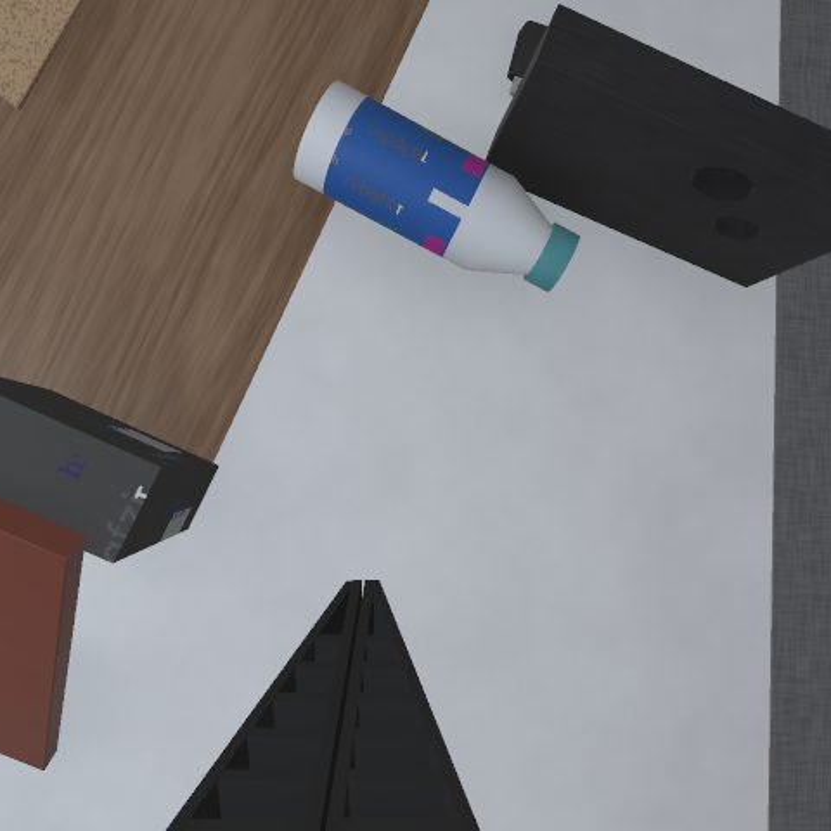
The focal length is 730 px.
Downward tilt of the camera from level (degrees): 83
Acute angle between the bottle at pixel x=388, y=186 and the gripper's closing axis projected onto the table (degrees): 27
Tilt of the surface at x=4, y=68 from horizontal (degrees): 20
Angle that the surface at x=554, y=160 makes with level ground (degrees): 90
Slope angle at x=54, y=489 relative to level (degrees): 0
